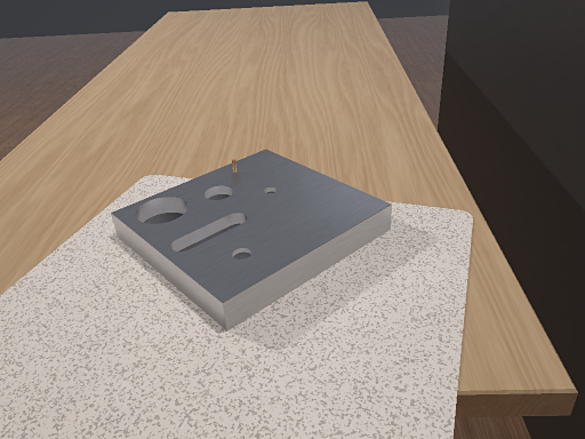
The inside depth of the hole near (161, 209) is 0.8 inches.
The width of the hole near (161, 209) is 2.2 inches.
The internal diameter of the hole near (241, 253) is 0.7 inches.
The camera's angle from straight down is 58 degrees.
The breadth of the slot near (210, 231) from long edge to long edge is 0.9 inches.
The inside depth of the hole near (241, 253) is 0.2 inches.
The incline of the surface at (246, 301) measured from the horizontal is 90 degrees.
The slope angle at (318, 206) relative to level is 0 degrees.
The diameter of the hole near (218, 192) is 1.3 inches.
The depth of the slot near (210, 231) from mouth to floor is 0.5 inches.
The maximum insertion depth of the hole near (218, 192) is 0.4 inches.
